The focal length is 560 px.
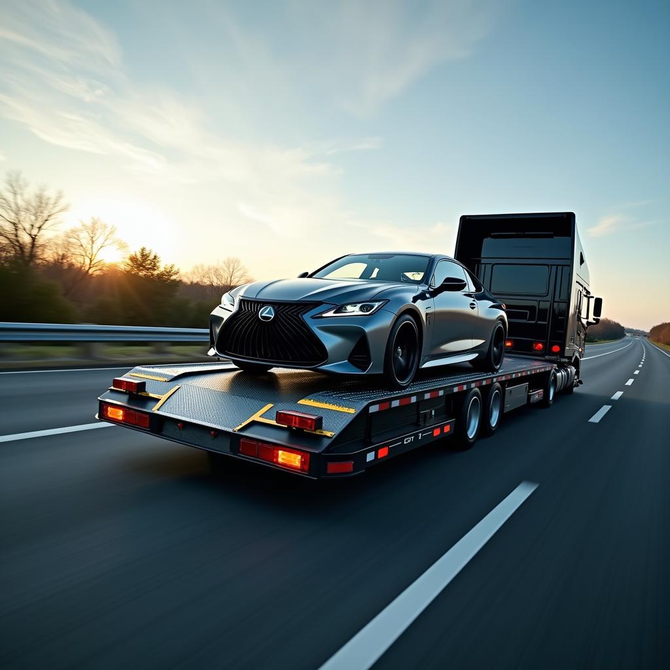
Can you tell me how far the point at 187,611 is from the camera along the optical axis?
269 centimetres

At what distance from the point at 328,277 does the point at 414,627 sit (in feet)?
13.9

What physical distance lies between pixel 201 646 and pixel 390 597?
1032mm

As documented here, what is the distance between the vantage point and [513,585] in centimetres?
322

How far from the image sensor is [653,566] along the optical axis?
146 inches

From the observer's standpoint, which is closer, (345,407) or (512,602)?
(512,602)

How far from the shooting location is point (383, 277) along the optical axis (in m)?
6.16

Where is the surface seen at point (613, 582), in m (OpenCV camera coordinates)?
(1.67, 1.49, 3.40)

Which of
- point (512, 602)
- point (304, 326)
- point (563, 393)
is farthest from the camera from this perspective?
point (563, 393)

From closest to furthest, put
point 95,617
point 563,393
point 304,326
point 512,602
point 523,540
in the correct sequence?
1. point 95,617
2. point 512,602
3. point 523,540
4. point 304,326
5. point 563,393

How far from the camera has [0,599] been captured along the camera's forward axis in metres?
2.64

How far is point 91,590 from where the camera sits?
2.80 meters

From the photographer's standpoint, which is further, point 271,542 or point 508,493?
point 508,493

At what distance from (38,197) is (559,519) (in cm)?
2419

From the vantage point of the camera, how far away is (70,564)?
3033 mm

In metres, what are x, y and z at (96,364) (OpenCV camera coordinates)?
(-4.79, 0.58, 11.34)

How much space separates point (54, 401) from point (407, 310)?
4781 mm

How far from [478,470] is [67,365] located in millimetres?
8321

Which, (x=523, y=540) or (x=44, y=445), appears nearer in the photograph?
(x=523, y=540)

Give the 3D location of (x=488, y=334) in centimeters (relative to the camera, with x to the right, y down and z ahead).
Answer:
(204, 0, 752)

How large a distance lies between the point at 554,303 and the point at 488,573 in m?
8.58

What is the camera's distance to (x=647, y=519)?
15.2ft

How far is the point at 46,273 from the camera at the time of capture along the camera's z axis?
15.4 metres
